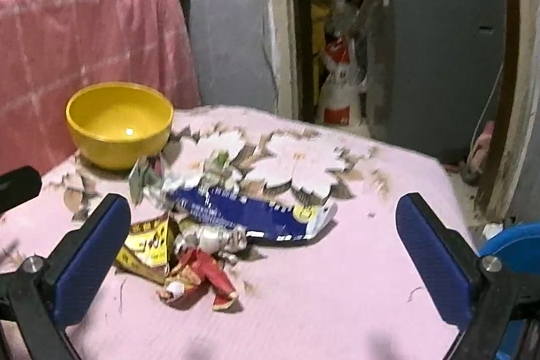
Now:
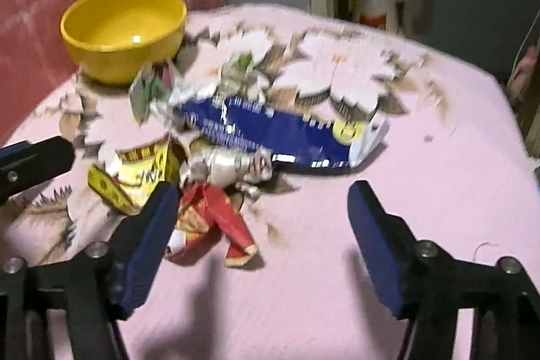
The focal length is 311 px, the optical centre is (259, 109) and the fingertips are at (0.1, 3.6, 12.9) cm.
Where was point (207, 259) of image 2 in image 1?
[199, 305]
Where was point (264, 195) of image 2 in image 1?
[240, 261]
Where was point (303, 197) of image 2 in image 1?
[271, 262]
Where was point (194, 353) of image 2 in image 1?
out of view
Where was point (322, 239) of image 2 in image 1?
[286, 291]
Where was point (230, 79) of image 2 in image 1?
[211, 173]
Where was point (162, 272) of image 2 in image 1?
[164, 314]
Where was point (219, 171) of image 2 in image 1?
[206, 242]
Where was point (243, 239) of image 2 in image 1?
[227, 287]
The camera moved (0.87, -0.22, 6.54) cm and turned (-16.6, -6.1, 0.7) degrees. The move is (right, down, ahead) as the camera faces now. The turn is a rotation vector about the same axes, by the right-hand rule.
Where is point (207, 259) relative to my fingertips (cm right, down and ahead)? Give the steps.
Same point in image 1: (199, 305)
Lens distortion: too large to triangulate
Estimated depth ≈ 15.4 cm
Right of the camera ≈ -2.8 cm
Down from the camera ≈ 8.2 cm
From the fingertips = (right, down, depth) - fingertips = (-2.8, 8.2, 15.4) - (0.1, 3.6, 12.9) = (-2.9, 4.6, 2.5) cm
If I closed now, would that point be between the fingertips? no
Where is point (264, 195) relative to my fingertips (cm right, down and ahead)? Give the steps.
Same point in image 1: (240, 261)
Lens distortion: too large to triangulate
Estimated depth ≈ 19.5 cm
Right of the camera = (x - centre x) * depth / focal length = (264 - 259) * 19.5 / 311 = 0.3 cm
Down from the camera = (y - centre y) * depth / focal length = (195 - 109) * 19.5 / 311 = 5.4 cm
From the fingertips = (right, down, depth) - fingertips = (0.3, 5.4, 19.5) - (0.1, 3.6, 12.9) = (0.2, 1.8, 6.6) cm
If I closed now, would that point be between the fingertips? no
